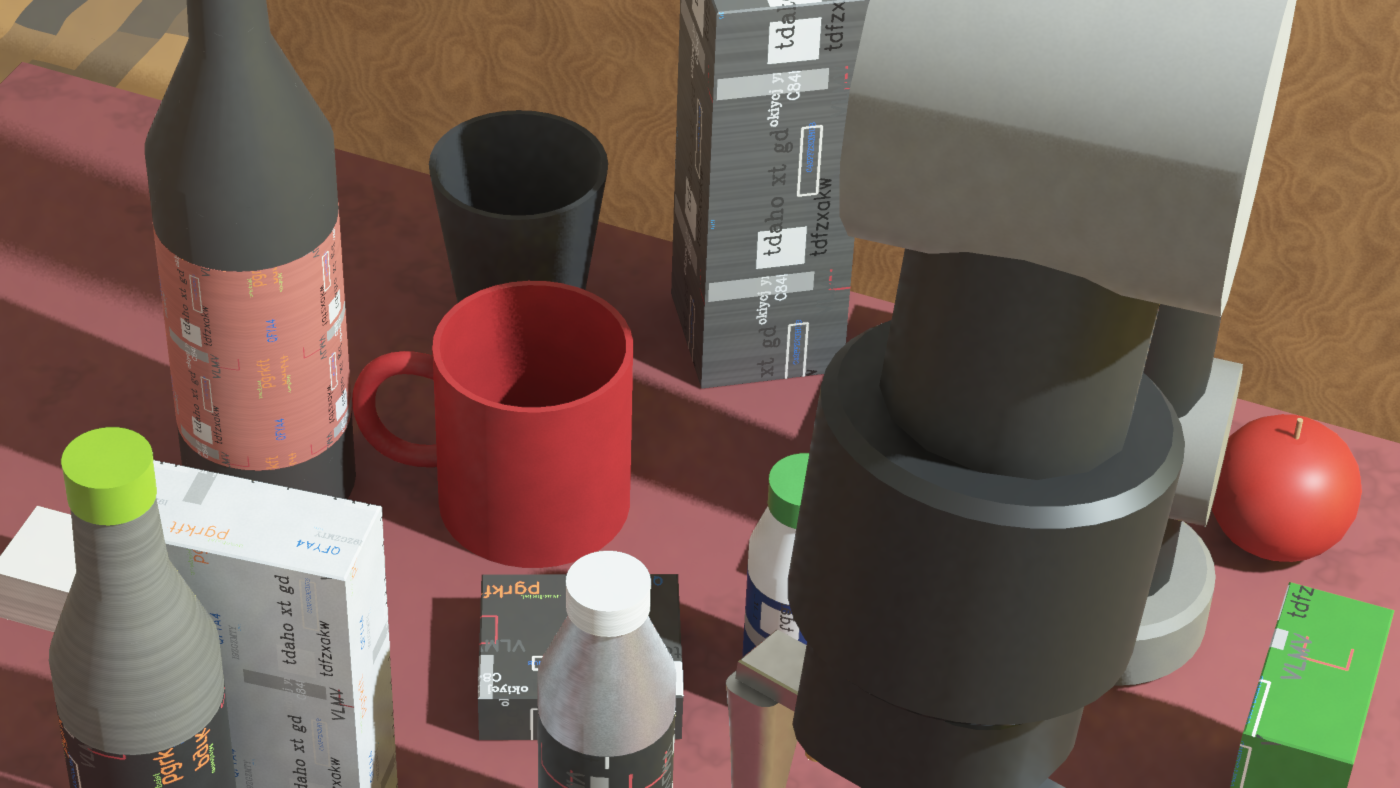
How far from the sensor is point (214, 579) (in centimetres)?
106.7

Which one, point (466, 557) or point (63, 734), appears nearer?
point (63, 734)

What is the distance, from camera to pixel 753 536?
1173mm

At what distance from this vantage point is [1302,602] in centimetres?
113.9

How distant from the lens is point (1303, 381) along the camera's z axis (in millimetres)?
1703

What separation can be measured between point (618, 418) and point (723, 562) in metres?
0.085

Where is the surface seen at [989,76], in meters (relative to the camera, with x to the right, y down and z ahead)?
(0.052, -0.057, 0.528)

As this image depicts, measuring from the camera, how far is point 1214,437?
1155mm

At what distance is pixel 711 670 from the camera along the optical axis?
123.8cm

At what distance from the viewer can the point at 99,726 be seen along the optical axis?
1.036m

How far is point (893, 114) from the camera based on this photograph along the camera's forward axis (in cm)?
53.3

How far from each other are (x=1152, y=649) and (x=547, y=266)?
0.328 meters

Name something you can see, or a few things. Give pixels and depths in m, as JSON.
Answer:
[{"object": "mug", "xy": [514, 455], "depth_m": 1.235}, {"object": "cup", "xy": [518, 183], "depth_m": 1.395}]

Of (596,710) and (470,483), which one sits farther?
(470,483)

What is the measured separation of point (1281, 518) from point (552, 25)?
654 millimetres

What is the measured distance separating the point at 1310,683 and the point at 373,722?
354 mm

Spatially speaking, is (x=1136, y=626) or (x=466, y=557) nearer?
(x=1136, y=626)

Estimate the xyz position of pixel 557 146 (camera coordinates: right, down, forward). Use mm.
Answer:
(-67, -116, 1379)
